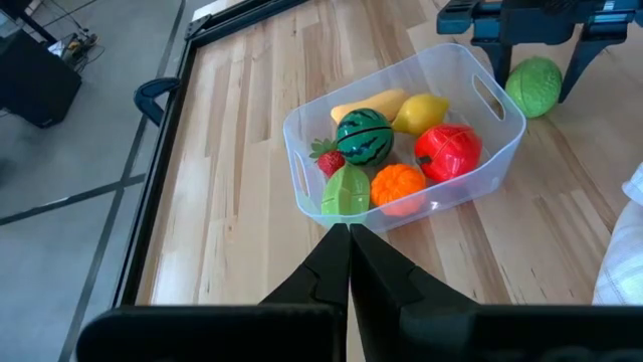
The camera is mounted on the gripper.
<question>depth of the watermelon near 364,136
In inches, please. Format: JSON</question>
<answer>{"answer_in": 13.1}</answer>
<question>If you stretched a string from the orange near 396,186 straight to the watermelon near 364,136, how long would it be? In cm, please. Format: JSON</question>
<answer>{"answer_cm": 6.3}</answer>
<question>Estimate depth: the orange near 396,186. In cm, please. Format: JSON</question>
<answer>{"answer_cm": 30.6}</answer>
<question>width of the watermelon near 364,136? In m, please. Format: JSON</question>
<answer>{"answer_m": 0.060}</answer>
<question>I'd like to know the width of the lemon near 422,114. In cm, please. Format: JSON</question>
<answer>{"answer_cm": 4.7}</answer>
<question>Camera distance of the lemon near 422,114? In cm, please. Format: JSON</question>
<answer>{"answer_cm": 34.0}</answer>
